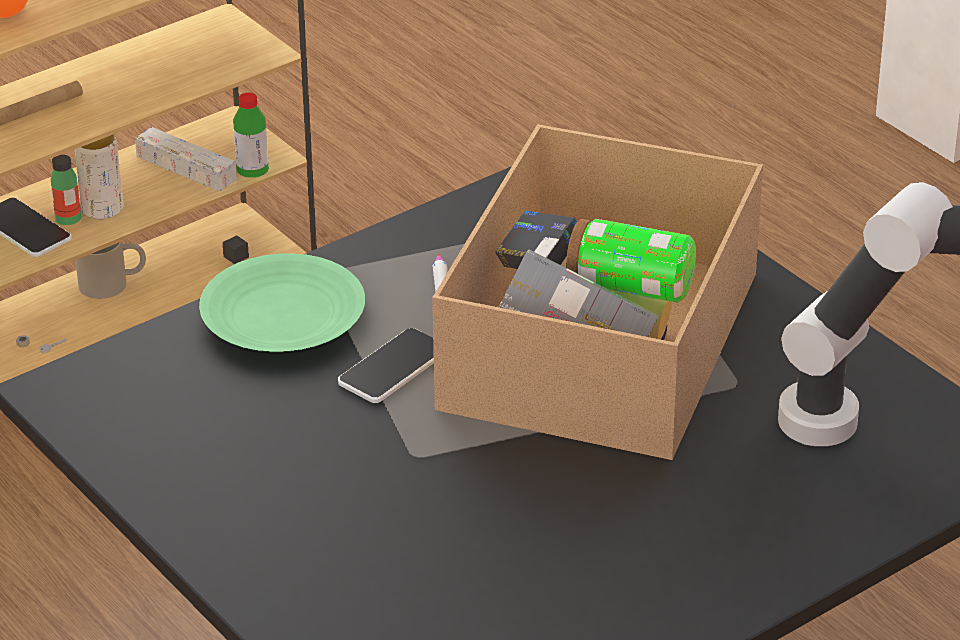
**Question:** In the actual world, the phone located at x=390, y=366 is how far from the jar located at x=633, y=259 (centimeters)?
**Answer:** 34 centimeters

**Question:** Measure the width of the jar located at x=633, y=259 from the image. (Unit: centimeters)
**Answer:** 8 centimeters

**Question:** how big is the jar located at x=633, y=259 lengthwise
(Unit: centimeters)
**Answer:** 15 centimeters

